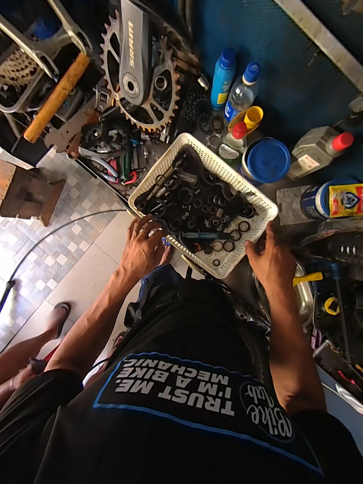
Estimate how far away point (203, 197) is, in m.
0.457
